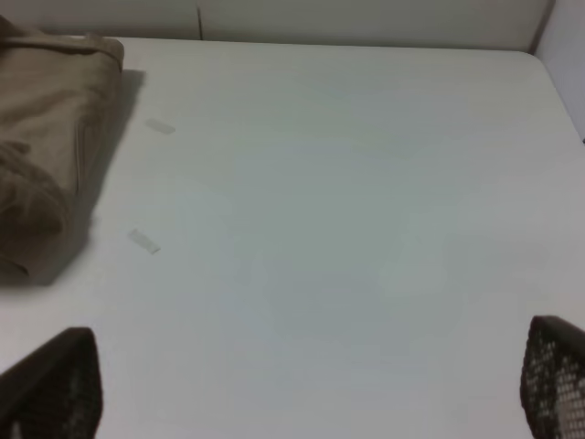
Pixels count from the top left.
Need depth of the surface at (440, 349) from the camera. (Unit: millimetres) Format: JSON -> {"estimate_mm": 407}
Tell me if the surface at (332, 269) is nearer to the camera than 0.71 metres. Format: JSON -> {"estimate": true}
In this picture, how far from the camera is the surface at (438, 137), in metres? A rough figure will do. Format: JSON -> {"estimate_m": 0.57}
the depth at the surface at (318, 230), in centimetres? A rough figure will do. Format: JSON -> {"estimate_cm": 48}
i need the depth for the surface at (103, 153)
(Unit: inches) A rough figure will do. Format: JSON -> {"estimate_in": 21}
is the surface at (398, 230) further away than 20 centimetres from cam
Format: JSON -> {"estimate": true}
